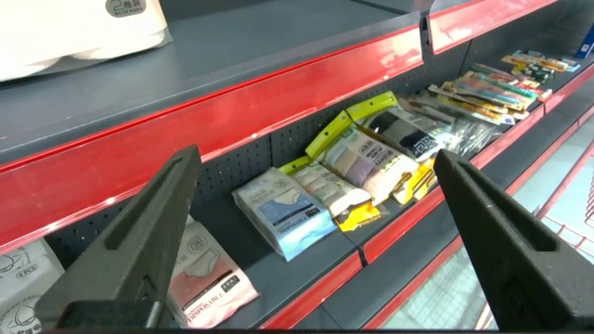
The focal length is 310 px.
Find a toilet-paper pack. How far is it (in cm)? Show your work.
Position in the image: (285, 211)
Opposite edges: (260, 230), (306, 191)
Size in the image = sqrt((306 - 260)**2 + (230 - 191)**2) = 60 px
True size ~ 12.8 cm
Distance = focal length * true size / size in the image = 310 * 12.8 / 60 = 66.1 cm
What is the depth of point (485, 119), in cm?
89.6
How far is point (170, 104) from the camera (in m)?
0.192
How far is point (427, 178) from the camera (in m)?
0.681
